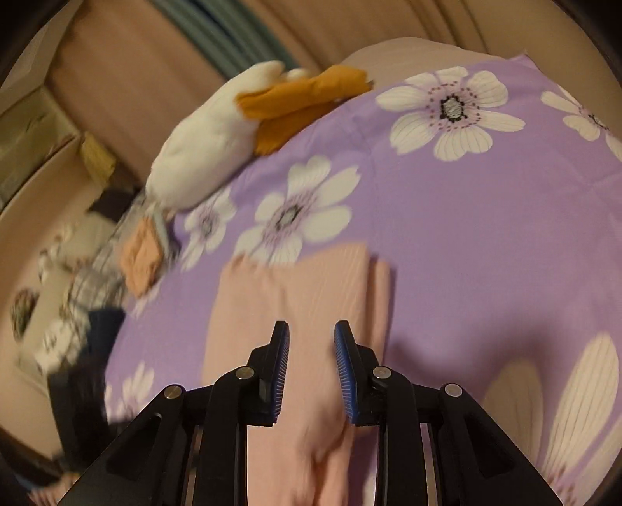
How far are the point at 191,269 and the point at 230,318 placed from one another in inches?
12.97

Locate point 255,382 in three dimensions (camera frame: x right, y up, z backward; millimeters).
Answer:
(-19, -41, -77)

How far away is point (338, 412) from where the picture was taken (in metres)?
0.138

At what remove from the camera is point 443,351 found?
14.5cm

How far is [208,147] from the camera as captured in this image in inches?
17.29

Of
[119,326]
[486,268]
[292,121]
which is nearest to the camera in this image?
[486,268]

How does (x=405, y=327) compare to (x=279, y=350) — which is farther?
(x=405, y=327)

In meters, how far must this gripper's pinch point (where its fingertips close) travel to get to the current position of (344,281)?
0.076

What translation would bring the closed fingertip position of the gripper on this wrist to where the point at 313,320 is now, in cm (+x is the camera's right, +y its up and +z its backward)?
(0.1, -0.7, -6.7)

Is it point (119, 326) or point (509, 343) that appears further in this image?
point (119, 326)

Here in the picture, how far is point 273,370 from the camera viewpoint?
0.082 meters

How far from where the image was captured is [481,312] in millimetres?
142

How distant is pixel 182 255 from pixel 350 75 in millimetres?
642

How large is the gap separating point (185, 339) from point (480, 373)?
40.8cm

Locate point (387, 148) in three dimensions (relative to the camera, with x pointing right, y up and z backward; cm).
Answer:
(12.3, 19.1, -33.7)

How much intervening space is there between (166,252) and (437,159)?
70.5 cm

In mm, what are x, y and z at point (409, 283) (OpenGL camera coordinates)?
(85, -13, -194)

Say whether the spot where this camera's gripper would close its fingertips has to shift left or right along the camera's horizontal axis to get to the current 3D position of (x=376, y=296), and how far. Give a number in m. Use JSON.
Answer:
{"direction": "right", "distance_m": 0.052}

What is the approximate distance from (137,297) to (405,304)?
0.859 metres

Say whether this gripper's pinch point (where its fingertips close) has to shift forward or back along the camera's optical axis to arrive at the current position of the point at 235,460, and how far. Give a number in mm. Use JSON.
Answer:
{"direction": "back", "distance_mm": 86}

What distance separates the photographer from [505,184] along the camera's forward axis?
0.178 m

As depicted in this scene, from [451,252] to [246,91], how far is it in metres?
0.438

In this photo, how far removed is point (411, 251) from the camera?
0.211m

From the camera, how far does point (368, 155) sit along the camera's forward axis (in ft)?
1.160

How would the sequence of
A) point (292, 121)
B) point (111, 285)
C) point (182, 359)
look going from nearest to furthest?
1. point (182, 359)
2. point (292, 121)
3. point (111, 285)

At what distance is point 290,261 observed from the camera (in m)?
0.308

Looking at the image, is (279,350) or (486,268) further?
(486,268)
